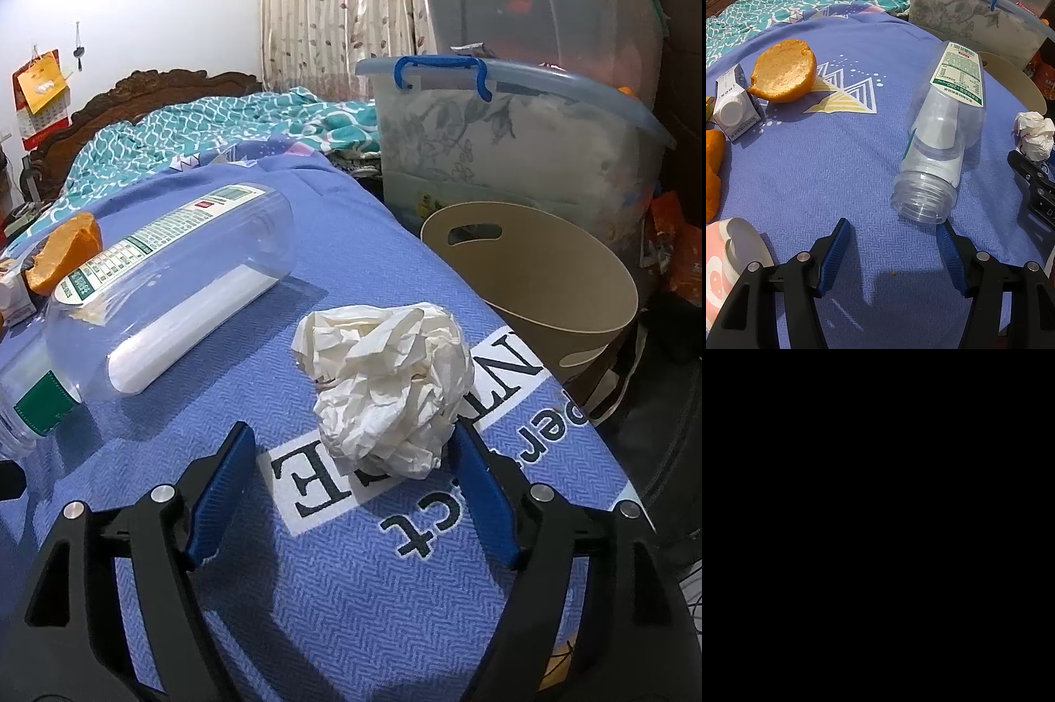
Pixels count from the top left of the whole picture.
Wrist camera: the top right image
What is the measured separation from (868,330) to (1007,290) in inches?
3.79

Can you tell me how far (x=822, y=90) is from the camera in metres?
0.191

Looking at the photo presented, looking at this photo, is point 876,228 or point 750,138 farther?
point 750,138

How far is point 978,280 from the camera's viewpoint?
0.060 metres

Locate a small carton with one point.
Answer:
(735, 109)

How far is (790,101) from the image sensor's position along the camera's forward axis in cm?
16.3

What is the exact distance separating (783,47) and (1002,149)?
286 millimetres

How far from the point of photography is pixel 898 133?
0.165 m

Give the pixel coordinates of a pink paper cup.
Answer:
[713, 268]

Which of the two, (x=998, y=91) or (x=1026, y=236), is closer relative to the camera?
(x=1026, y=236)

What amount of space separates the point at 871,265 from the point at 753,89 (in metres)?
0.198

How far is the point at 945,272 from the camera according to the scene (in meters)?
0.114

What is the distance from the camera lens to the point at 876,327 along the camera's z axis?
0.309 feet

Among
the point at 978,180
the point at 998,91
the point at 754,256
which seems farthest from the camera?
the point at 998,91

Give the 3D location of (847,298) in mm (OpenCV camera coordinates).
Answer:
(-25, 86, 104)

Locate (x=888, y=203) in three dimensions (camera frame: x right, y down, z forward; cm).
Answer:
(0.6, 2.2, 13.6)

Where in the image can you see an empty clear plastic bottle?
(940, 144)

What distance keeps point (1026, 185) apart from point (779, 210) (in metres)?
0.243

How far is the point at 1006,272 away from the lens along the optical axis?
6.0 centimetres

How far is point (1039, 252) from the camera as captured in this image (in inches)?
4.61
